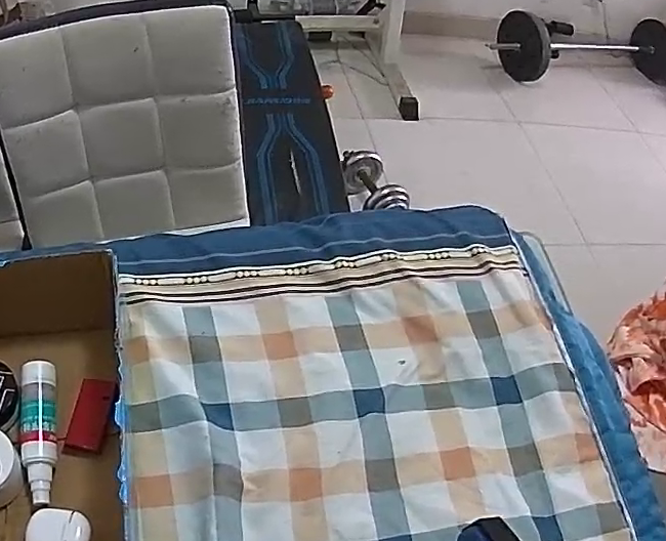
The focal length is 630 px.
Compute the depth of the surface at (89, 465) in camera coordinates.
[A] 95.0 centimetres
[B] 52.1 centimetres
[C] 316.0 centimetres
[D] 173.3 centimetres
B

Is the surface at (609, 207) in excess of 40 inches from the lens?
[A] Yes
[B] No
A

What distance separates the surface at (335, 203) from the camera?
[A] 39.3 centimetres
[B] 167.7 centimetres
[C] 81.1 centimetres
B

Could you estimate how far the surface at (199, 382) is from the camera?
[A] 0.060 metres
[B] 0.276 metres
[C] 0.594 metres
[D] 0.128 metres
C

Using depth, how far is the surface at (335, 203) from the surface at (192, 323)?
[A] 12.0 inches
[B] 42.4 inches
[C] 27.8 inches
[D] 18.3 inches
B

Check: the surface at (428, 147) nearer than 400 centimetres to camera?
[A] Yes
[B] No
A

